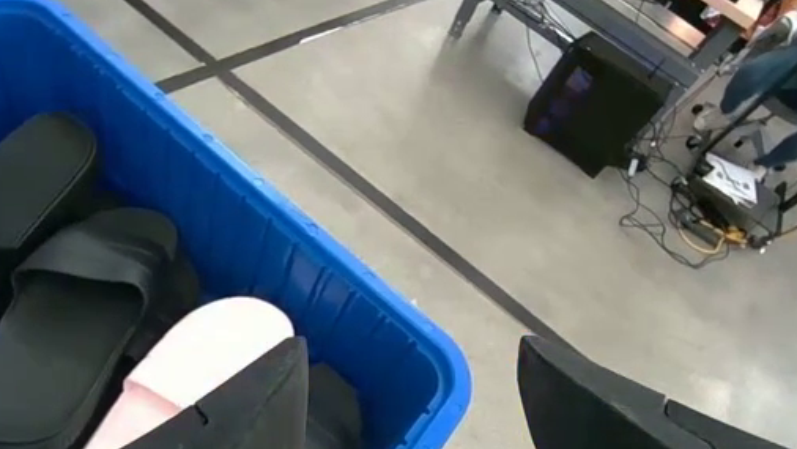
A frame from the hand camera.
### Which way is the pink slide located at x=238, y=326 from the fingertips, left or right, and how far?
A) right by 13.3 centimeters
B) left by 13.3 centimeters
B

### What's the range from the camera to the black slide located at x=93, y=290?
A) 181.9 centimeters
B) 89.7 centimeters
C) 44.3 centimeters
C

### camera to the pink slide located at x=238, y=326 distance pls
A) 45.4 centimeters
B) 9.6 centimeters
C) 20.9 centimeters
A

### Q: lateral offset of the black slide located at x=93, y=290 from the end effector's fingertips.
A) left by 25.6 centimeters
B) right by 25.6 centimeters
A

